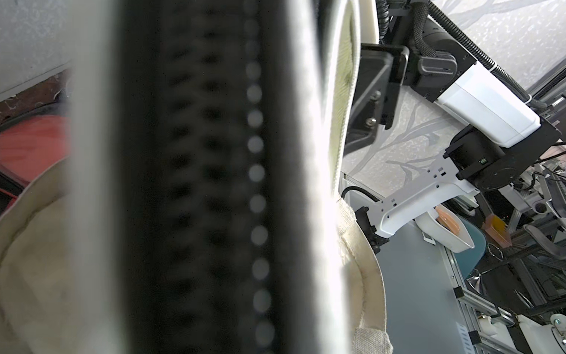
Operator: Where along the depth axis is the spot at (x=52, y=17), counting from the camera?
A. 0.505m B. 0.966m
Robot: A
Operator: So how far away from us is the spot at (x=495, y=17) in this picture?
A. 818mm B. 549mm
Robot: B
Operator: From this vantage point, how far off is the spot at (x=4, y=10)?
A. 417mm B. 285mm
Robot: A
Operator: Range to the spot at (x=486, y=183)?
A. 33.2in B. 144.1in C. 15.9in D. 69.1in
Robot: C
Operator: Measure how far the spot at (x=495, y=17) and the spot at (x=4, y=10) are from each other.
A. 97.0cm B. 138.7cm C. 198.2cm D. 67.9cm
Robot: A
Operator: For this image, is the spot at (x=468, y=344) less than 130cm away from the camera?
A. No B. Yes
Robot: B
